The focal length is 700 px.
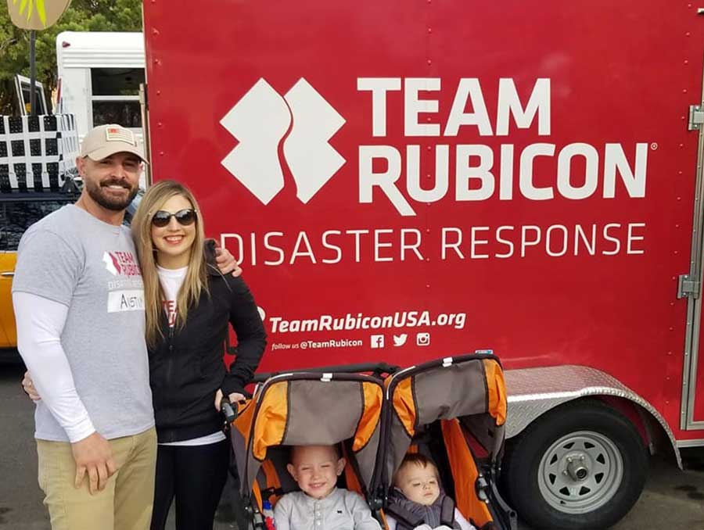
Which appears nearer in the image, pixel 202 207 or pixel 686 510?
pixel 202 207

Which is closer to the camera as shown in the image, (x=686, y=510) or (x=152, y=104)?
(x=152, y=104)

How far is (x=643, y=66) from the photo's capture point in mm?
3496

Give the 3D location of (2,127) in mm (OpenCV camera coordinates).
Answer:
(-3143, -1242, 6344)

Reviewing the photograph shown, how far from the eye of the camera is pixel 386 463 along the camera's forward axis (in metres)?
2.69

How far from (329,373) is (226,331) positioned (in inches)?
18.0

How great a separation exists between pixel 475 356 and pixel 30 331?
1.58 meters

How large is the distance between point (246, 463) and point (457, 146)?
1.81 metres

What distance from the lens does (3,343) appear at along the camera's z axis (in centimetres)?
618

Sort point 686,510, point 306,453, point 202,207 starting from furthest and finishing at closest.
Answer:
point 686,510 > point 202,207 > point 306,453

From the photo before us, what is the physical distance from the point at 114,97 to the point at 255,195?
7338 mm

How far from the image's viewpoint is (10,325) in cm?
613

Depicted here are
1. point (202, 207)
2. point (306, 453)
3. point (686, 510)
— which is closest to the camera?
point (306, 453)

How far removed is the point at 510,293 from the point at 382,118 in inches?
43.0

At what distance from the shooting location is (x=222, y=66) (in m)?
3.21

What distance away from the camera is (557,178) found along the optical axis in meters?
3.51

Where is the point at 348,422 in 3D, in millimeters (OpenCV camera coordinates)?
(-13, 577, 2582)

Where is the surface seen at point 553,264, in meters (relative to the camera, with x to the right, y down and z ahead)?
(1.02, 0.00, 3.58)

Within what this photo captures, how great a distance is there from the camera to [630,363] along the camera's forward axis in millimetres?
3719

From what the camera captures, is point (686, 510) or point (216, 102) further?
point (686, 510)

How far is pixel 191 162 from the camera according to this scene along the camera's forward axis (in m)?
3.24

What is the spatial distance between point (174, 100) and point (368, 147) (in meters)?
0.92

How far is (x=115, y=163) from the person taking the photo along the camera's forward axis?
7.70 feet
